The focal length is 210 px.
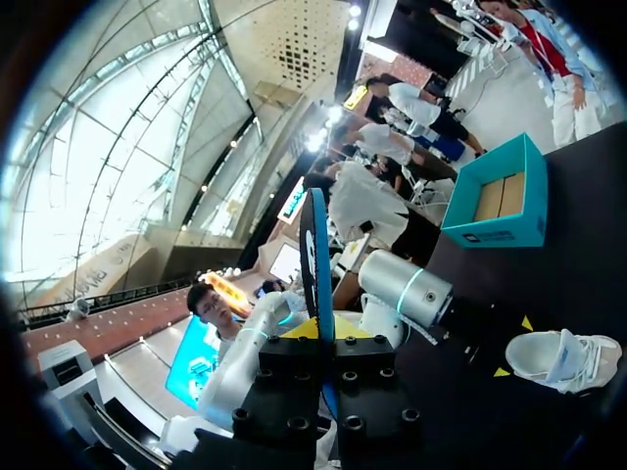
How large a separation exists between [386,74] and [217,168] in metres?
6.19

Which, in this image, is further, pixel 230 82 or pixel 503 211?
pixel 230 82

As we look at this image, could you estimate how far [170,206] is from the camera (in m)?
4.08

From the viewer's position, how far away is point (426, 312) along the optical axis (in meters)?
0.31

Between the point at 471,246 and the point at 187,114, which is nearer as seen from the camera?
the point at 471,246

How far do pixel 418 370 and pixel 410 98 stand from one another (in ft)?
7.40

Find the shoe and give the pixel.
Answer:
(563, 356)

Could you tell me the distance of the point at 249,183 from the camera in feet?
20.94

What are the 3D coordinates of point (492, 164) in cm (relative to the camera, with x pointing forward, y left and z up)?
(53.1, -59.2, 27.4)

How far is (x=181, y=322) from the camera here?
278.7 centimetres

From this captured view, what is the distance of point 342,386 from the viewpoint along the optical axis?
6.3 centimetres

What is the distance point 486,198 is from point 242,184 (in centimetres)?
681.3

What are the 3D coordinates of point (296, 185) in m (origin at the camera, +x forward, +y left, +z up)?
(7.600, 1.201, 2.108)

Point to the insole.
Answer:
(317, 264)

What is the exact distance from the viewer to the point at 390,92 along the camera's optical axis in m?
1.70

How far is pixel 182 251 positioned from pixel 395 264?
20.410ft

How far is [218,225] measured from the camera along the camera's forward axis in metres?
6.04

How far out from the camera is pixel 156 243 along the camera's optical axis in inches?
153.21

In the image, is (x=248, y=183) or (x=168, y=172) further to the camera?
(x=248, y=183)
